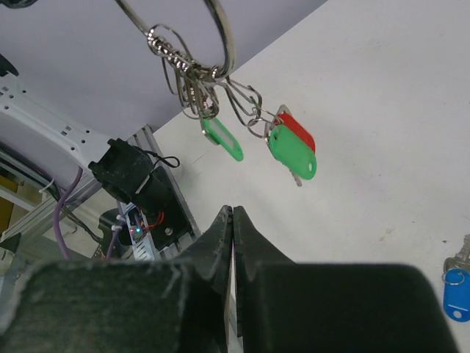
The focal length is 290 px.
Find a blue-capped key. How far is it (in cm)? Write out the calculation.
Position in the image: (456, 279)
Edges: (456, 268), (456, 321)
Size in pixels = 321 − 268 = 53 px
Physical size ≈ 4.8 cm
Distance = focal length × physical size / size in pixels = 290 × 4.8 / 53 = 26.3 cm
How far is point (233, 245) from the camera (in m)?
0.096
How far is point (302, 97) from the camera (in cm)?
55.0
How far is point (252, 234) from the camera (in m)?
0.102
